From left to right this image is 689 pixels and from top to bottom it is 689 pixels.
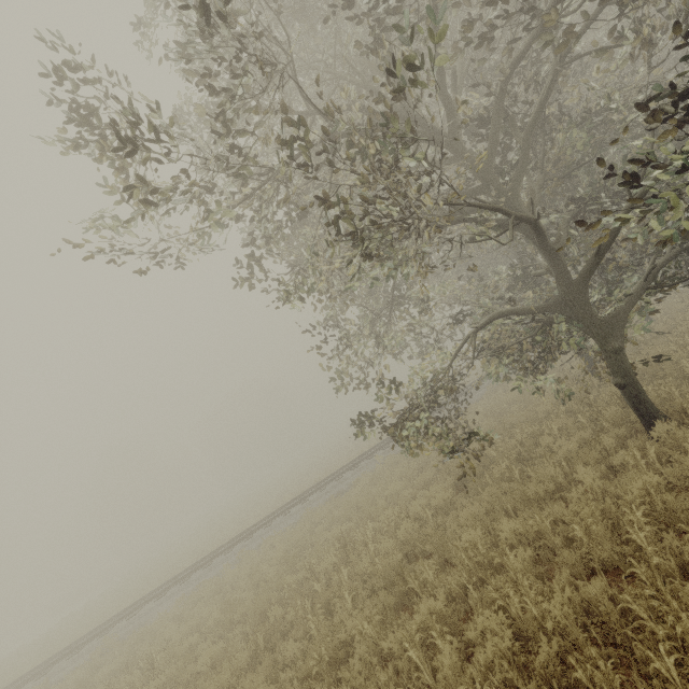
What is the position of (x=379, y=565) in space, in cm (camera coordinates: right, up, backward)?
(77, -490, -763)

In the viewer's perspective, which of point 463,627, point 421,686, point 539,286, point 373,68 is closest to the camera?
point 421,686

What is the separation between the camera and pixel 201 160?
412 inches

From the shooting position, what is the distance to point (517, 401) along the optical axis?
1556 cm

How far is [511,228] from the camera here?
6.07m

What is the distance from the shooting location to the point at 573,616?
407 centimetres

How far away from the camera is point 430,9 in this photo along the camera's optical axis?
136 inches

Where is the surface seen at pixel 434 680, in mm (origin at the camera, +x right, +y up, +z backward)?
(1251, -4681, -4793)

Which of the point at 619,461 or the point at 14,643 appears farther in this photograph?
the point at 14,643

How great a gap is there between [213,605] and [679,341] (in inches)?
666

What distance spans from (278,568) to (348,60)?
1469 cm

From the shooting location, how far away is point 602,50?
5410 mm

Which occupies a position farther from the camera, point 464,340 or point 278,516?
point 278,516

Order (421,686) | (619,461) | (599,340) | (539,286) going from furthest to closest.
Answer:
(539,286) → (599,340) → (619,461) → (421,686)

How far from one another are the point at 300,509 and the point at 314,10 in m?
19.6

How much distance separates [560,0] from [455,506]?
33.8 ft

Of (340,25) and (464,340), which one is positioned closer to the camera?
(464,340)

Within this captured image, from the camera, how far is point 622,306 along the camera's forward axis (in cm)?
719

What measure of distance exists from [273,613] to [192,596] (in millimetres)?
7605

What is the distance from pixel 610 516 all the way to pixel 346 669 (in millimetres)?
4546

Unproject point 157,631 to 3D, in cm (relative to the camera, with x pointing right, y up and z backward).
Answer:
(-655, -1007, -1209)

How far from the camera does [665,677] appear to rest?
309 cm
